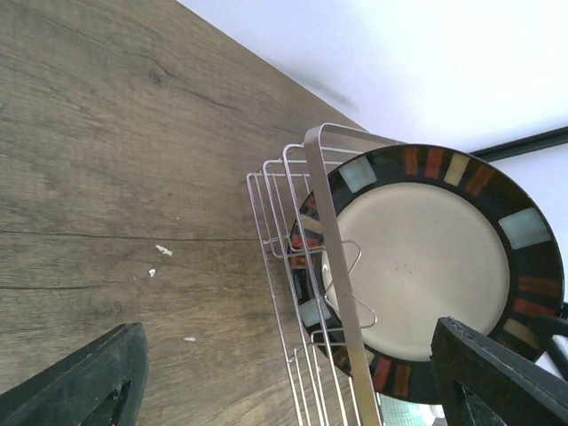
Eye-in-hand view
What advance is still needed to bring the fingertips level with the rack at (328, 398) in inches? Leave out the unit. 7.7
Which way, and how far, should the hand shift sideways to be centered on the plate at (456, 243) in inches? Leave out the unit. Count right as positive. 5.7
Can you tell how far the plate at (456, 243) is from the camera in inches? Leave out the unit. 11.7
in gripper frame, up/down to the rack in inches? Leave out the unit. Use signs: + is up. -11.0
Do we move right or left to line up with the rack? right
